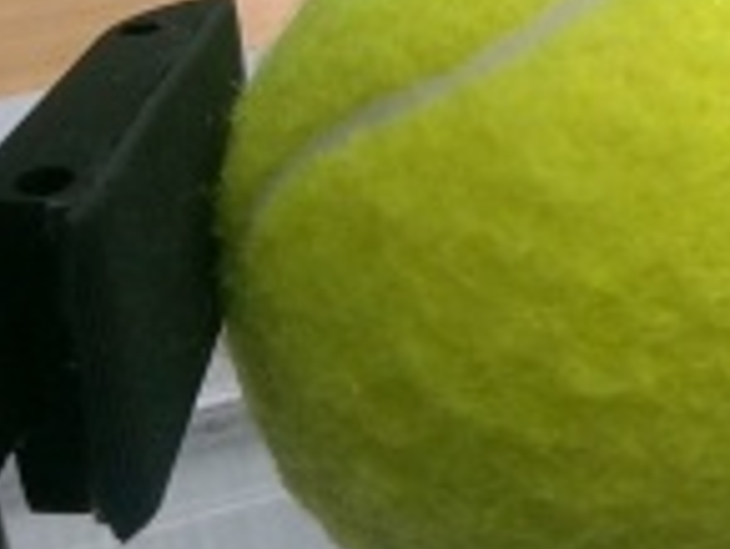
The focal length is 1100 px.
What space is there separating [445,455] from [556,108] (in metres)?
0.021

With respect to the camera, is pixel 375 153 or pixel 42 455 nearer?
pixel 375 153

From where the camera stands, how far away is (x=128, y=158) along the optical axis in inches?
3.20

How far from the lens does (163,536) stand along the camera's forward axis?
250 mm

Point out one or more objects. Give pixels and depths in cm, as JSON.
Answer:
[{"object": "fuzzy yellow tennis ball", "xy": [621, 244], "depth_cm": 5.8}]

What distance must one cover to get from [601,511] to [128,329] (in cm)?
3.7

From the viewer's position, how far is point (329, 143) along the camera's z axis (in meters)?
0.067

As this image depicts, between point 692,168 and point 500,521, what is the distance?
2.4 centimetres

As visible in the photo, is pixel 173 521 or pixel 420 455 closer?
pixel 420 455

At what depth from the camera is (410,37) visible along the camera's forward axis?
6.5 centimetres

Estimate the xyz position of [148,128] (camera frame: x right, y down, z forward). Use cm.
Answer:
(-1.6, -1.1, 8.5)

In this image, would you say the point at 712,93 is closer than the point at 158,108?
Yes

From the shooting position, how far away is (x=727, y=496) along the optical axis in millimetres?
61

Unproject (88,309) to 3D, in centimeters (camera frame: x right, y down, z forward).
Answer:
(-1.8, 0.2, 7.8)

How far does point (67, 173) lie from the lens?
0.079 metres

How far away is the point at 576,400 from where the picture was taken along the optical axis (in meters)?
0.060

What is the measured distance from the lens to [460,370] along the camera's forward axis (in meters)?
0.063
